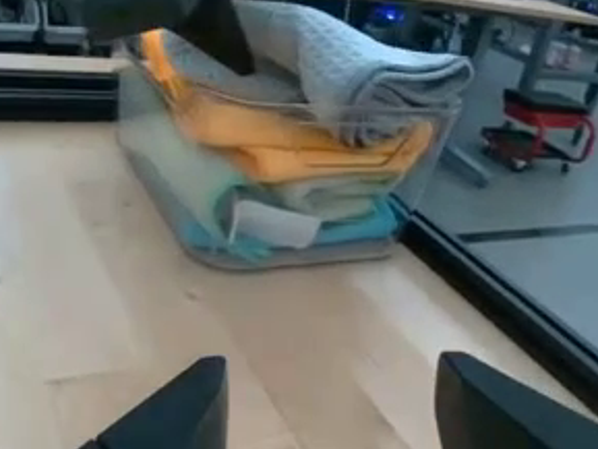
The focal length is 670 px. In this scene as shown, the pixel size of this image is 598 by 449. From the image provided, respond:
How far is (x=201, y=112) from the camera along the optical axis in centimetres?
37.7

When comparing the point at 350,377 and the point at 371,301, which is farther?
the point at 371,301

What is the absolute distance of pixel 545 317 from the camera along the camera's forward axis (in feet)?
1.239

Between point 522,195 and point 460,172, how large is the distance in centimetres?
29.1

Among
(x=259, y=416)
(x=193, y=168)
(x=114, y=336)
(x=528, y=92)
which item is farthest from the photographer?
(x=528, y=92)

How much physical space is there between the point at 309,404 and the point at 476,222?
249.5 centimetres

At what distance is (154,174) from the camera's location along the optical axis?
1.432 feet

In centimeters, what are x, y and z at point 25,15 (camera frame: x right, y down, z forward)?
(-83.1, -63.3, 202.6)

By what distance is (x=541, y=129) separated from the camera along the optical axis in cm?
326.4

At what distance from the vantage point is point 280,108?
1.196 ft

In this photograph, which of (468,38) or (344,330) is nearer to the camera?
(344,330)

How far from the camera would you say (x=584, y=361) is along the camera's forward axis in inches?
13.63

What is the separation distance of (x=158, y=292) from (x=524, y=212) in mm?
2722

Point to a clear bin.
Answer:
[220, 220]

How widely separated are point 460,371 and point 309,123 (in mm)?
281

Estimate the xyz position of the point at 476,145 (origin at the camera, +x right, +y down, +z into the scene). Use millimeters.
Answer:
(884, -387, 3418)

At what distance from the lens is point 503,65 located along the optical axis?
12.129 ft

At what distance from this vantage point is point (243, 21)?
1.238 feet
